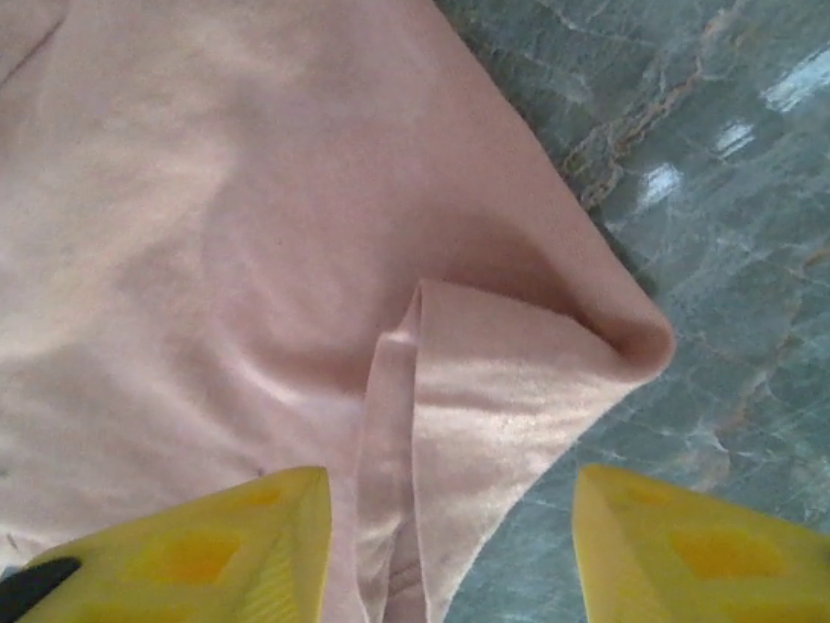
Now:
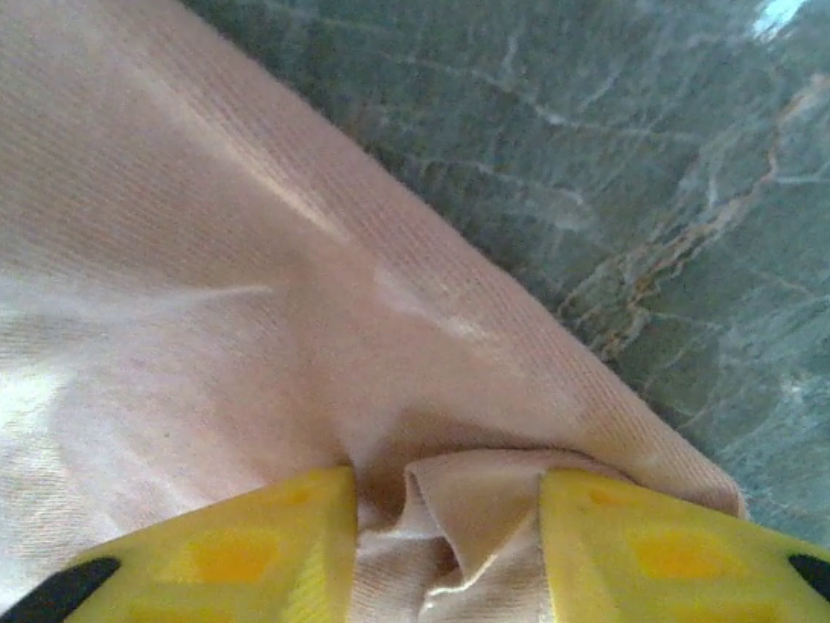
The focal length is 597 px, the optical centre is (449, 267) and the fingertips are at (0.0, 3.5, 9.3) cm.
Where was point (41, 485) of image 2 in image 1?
[186, 279]
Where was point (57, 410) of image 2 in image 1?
[213, 212]
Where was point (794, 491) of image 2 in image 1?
[721, 336]
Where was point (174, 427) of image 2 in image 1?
[286, 236]
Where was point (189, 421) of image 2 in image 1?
[298, 231]
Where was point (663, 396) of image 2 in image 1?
[630, 240]
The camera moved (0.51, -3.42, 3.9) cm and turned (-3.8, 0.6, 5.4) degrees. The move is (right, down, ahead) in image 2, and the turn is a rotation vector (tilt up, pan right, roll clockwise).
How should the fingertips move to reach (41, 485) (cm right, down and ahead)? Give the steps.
Same point in image 1: (186, 279)
Lens distortion: small
Without the rotation = (186, 279) rotated by (3.8, -0.6, -5.4) degrees = (179, 265)
Shift in y = 265 - 485 = -220 px
Pixels from centre = 265 - 267 = -2 px
Depth = (focal length * move down - pixels from centre * move ahead) / shift = (597 * (-3.42) - (-2) * 3.9) / (-220) = (-2041.74 - (-7.8)) / (-220) = -2033.94 / (-220) = 9.2 cm
Right of the camera = (x - centre x) * depth / focal length = (41 - 449) * 9.2 / 597 = -6.3 cm
Down from the camera = (y - centre y) * depth / focal length = (485 - 267) * 9.2 / 597 = 3.4 cm
From the fingertips = (right, down, depth) - fingertips = (-6.3, 3.4, 9.2) - (0.0, 3.5, 9.3) = (-6.3, -0.1, -0.1) cm
Between the fingers? no
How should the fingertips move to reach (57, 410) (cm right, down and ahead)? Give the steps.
Same point in image 1: (213, 212)
Lens distortion: small
Without the rotation = (213, 212) rotated by (3.8, -0.6, -5.4) degrees = (198, 195)
Shift in y = 195 - 410 = -215 px
Pixels from centre = 195 - 267 = -72 px
Depth = (focal length * move down - pixels from centre * move ahead) / shift = (597 * (-3.42) - (-72) * 3.9) / (-215) = (-2041.74 - (-280.8)) / (-215) = -1760.94 / (-215) = 8.2 cm
Right of the camera = (x - centre x) * depth / focal length = (57 - 449) * 8.2 / 597 = -5.4 cm
Down from the camera = (y - centre y) * depth / focal length = (410 - 267) * 8.2 / 597 = 2.0 cm
From the fingertips = (right, down, depth) - fingertips = (-5.4, 2.0, 8.2) - (0.0, 3.5, 9.3) = (-5.4, -1.5, -1.1) cm
Between the fingers? no
